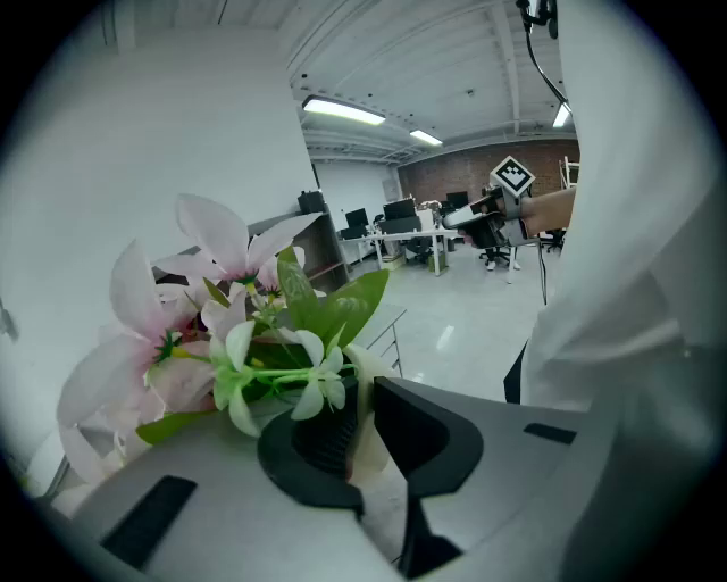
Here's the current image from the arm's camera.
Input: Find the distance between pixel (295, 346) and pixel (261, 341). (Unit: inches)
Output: I get 0.9 inches.
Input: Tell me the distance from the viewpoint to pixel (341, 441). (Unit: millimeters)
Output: Maybe 77 millimeters.
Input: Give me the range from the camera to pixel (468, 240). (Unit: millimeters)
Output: About 348 millimeters.
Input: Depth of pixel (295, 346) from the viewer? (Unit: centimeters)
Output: 9.4 centimeters from the camera.
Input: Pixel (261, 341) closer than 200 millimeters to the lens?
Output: yes
